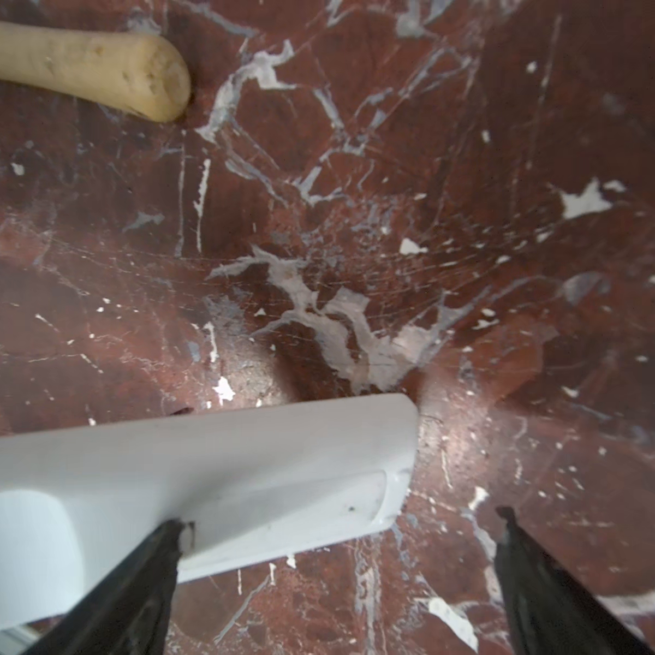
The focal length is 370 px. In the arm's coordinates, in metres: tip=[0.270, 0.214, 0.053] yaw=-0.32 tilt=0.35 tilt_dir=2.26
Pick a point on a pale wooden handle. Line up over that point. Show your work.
Pale wooden handle: at (71, 61)
Spot straight below the gripper: (343, 500)
Error right in the picture ~ -0.096 m
Error up in the picture ~ 0.120 m
Picture right, in the arm's axes = (cos(yaw), sin(yaw)) = (cos(-0.32), sin(-0.32)) = (0.949, -0.315)
Picture up, in the arm's axes = (-sin(yaw), cos(yaw)) = (0.315, 0.949)
Move = error right * picture right + error up * picture up = -0.096 * (0.949, -0.315) + 0.120 * (0.315, 0.949) = (-0.053, 0.144) m
Goal = tip + move = (0.270, 0.214) + (-0.053, 0.144) = (0.217, 0.358) m
Distance to move = sqrt((-0.053)**2 + 0.144**2) = 0.153 m
Lined up before the move (within 0.02 m)? 0.153 >= 0.02, so no
